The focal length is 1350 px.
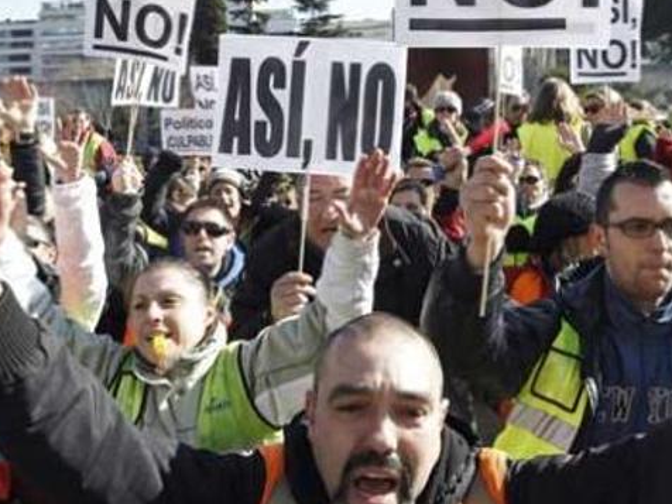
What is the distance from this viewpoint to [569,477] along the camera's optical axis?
2.42m

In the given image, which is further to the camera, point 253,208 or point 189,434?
point 253,208

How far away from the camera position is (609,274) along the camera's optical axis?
140 inches

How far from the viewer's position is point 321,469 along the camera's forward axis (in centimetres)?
238

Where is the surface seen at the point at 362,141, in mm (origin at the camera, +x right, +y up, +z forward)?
(99, 415, 5075)

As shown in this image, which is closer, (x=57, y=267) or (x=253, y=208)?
(x=57, y=267)

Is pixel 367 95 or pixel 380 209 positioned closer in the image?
pixel 380 209

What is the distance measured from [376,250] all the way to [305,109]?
4.98ft

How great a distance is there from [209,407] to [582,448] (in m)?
1.03

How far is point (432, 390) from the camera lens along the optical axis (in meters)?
2.43

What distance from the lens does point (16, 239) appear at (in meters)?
4.43

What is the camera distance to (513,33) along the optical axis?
4351mm

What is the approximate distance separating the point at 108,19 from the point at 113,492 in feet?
15.7

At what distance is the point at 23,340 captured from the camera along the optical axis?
2140 mm

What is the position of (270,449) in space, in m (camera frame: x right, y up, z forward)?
(-0.12, -0.37, 2.55)

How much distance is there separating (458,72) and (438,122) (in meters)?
12.3

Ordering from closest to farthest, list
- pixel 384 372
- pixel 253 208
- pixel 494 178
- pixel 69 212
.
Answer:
pixel 384 372, pixel 494 178, pixel 69 212, pixel 253 208

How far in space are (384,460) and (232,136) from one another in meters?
3.18

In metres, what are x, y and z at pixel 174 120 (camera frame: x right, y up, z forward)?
(-1.32, 1.07, 11.10)

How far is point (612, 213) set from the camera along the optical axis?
3.62 m

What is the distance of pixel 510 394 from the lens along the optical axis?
11.2 ft

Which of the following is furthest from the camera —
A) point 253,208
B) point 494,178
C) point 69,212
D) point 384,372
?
point 253,208

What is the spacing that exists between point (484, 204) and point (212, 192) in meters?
4.18
